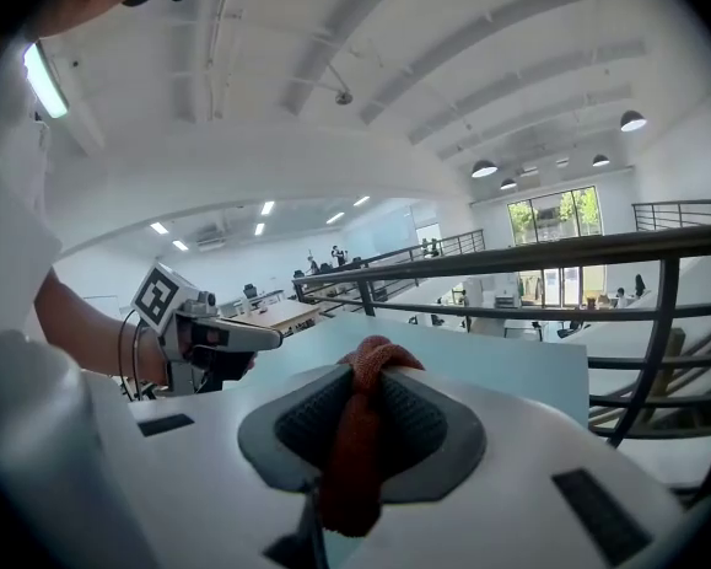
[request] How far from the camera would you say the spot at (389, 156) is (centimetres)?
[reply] approx. 348 cm
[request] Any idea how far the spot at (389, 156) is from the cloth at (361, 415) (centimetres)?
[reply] approx. 448 cm
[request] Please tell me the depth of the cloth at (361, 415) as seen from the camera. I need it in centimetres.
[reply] approx. 9 cm
